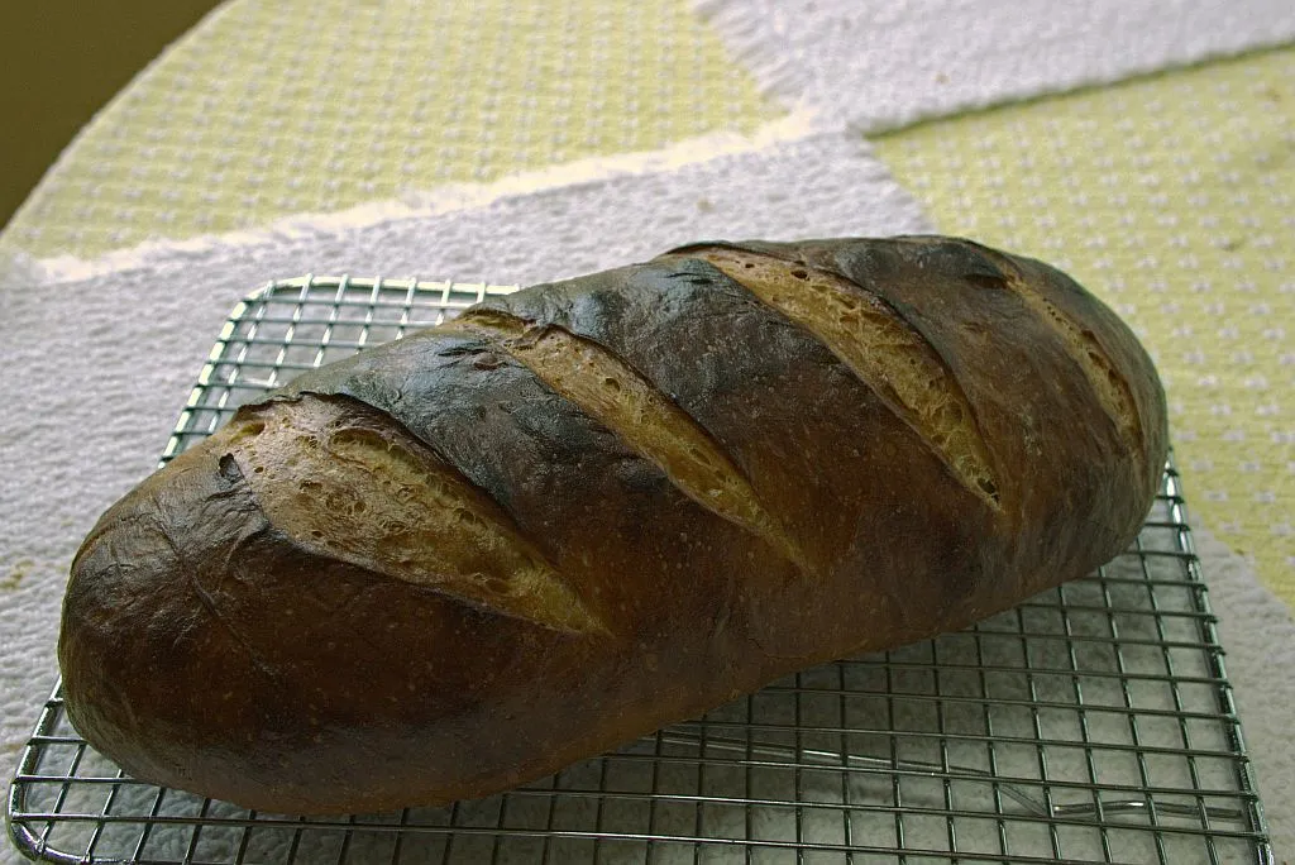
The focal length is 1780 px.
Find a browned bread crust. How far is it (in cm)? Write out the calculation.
Pixel: (603, 517)
Edges: (67, 672), (1147, 362)
Span in pixels = √((1147 − 67)² + (672 − 362)²) = 1124 px
Actual span ≈ 31.0 cm
Depth = focal length × actual span ÷ span in pixels = 1780 × 31.0 ÷ 1124 = 49.1 cm
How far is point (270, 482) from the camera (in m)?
0.473
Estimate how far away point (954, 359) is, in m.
0.520
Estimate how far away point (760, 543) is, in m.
0.493
